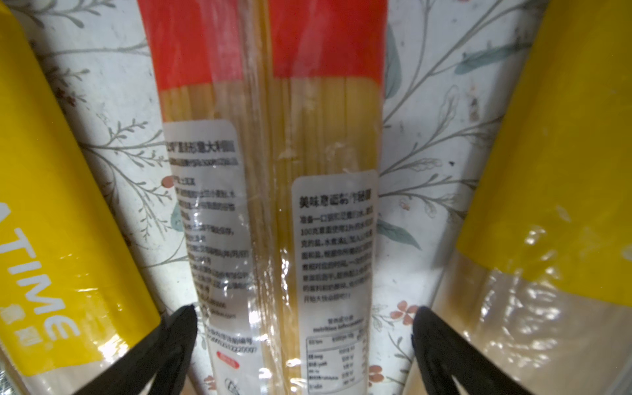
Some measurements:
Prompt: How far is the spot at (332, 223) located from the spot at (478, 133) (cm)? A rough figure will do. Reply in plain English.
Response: The 3D distance between the spot at (332, 223) and the spot at (478, 133) comes to 8 cm.

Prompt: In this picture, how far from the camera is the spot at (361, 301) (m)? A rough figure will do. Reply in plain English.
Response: The camera sees the spot at (361, 301) at a depth of 0.09 m.

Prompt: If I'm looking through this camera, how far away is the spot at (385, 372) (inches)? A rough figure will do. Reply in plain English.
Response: In camera coordinates, the spot at (385, 372) has a depth of 5 in.

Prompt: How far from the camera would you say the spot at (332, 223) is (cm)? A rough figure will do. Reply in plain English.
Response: From where the picture was taken, the spot at (332, 223) is about 8 cm away.

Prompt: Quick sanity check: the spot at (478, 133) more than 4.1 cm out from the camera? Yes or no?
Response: Yes.

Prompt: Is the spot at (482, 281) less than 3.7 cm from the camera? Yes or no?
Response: No.

